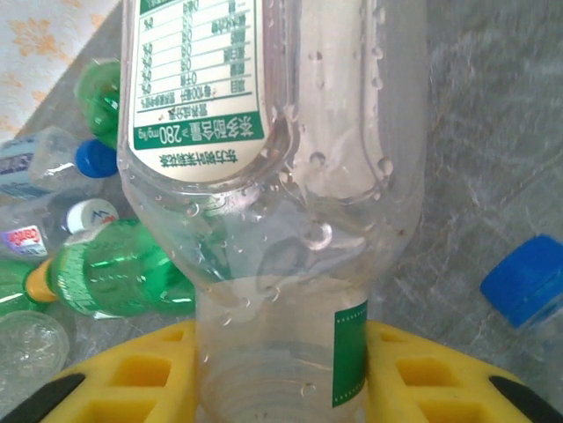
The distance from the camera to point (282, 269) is seven centimetres.
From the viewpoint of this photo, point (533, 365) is thirteen centimetres away.
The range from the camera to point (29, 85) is forty-nine centimetres.
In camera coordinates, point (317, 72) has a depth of six centimetres.
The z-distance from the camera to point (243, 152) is six centimetres.
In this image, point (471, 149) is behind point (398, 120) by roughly nine centimetres.
